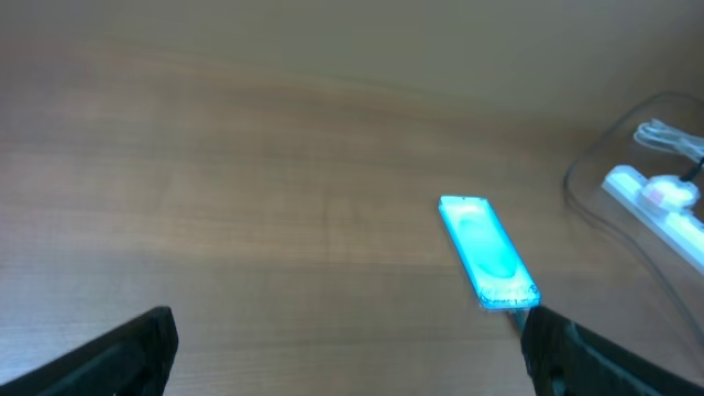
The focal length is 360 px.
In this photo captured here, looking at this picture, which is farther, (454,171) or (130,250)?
(454,171)

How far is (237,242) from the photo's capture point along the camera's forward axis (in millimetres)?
332

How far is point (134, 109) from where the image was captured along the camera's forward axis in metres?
0.44

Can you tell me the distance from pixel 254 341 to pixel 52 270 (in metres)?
0.17

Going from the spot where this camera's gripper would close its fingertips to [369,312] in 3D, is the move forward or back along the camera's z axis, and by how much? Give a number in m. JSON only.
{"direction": "forward", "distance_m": 0.215}

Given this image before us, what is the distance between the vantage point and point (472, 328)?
0.32m

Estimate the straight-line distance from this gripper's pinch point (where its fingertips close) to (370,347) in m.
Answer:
0.21

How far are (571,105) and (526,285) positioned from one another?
539 mm

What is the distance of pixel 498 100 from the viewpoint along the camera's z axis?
2.321ft

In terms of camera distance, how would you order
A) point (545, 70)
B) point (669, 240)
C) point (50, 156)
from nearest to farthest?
point (50, 156) → point (669, 240) → point (545, 70)

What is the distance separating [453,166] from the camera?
0.51 m

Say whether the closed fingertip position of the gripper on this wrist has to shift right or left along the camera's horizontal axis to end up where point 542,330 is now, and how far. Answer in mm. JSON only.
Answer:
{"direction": "right", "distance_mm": 48}

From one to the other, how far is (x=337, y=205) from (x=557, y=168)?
1.313 feet

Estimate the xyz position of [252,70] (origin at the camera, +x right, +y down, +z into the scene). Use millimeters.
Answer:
(-164, -210, 582)

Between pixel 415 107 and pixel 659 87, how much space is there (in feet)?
1.76

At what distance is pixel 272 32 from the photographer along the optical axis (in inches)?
22.41

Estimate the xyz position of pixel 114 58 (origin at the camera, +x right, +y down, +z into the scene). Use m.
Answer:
(-0.346, -0.204, 0.513)

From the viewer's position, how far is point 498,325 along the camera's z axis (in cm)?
33.3

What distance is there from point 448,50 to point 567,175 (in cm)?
29.0

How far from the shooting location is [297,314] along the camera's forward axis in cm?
29.5

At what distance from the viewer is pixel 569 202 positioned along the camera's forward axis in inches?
20.27

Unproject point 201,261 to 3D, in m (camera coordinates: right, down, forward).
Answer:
(-0.132, 0.054, 0.310)

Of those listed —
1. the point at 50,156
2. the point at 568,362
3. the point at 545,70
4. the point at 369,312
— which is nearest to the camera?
the point at 568,362

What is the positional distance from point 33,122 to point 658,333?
70.5cm

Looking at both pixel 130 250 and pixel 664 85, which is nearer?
pixel 130 250

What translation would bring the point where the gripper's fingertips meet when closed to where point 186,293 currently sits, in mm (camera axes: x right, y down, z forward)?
(-133, 42, 190)

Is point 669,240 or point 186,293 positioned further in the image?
point 669,240
